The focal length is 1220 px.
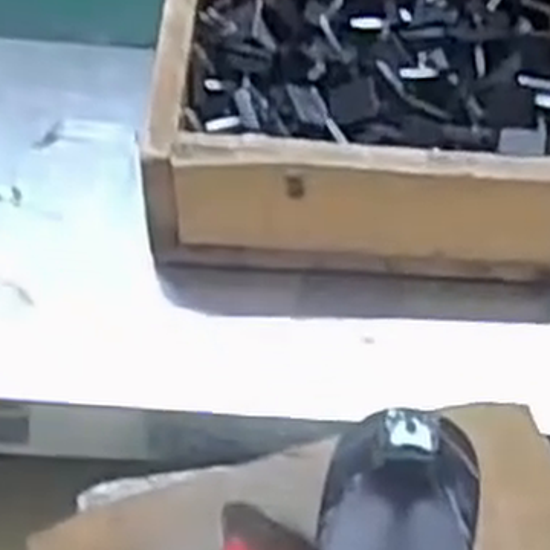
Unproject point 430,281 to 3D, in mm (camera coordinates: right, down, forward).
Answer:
(64, 3, 505)

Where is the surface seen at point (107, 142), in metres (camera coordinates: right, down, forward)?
(-0.074, -0.058, 0.555)

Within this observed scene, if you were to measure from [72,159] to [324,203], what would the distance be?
0.131 m

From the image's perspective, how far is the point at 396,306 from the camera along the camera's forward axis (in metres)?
0.507

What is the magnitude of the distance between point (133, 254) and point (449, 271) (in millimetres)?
133

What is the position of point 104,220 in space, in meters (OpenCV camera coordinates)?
(-0.072, -0.023, 0.530)

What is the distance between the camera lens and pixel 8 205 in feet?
1.745

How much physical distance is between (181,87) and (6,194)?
0.099 m

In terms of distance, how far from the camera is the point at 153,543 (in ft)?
1.289

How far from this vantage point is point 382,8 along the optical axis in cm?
53.0

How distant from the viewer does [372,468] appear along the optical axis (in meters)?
0.392

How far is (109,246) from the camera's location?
523 millimetres

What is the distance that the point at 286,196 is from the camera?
47.5 centimetres

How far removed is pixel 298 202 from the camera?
1.566 feet

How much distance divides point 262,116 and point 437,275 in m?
0.096

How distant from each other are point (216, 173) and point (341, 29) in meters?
0.107

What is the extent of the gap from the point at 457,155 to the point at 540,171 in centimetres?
3.4

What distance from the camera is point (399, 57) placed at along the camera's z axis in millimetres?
513
